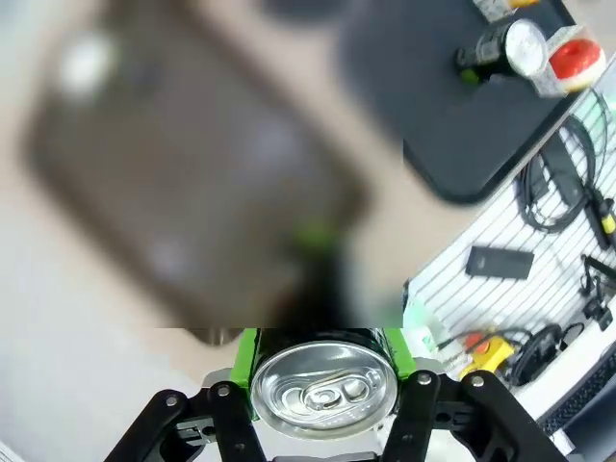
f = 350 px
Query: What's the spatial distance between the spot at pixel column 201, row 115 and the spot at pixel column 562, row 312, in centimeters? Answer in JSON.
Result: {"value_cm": 84.5}
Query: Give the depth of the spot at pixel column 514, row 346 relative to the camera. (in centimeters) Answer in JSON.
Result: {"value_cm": 62.7}
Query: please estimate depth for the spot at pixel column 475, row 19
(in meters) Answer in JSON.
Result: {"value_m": 0.330}
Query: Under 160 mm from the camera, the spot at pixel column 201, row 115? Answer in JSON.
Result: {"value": false}
